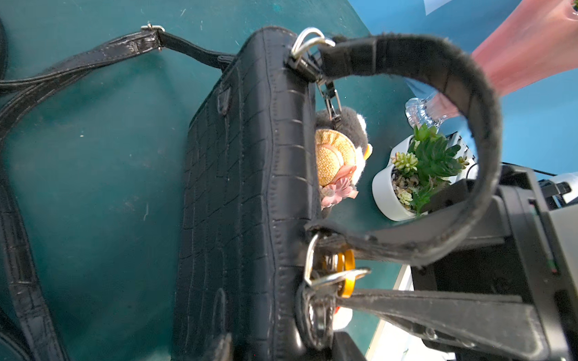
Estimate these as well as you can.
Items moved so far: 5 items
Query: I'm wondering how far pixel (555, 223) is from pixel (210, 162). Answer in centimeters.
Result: About 18.3 cm.
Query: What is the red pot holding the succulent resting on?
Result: The succulent's pot is white, not red, and it rests on the green surface.
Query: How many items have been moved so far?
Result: 5 items
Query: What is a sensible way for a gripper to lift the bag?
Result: Grasp its top handle and lift slowly
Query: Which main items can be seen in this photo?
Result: Handbag, strap, plush charm, potted succulent, pink vase
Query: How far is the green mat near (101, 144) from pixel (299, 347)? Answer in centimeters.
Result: About 20.5 cm.
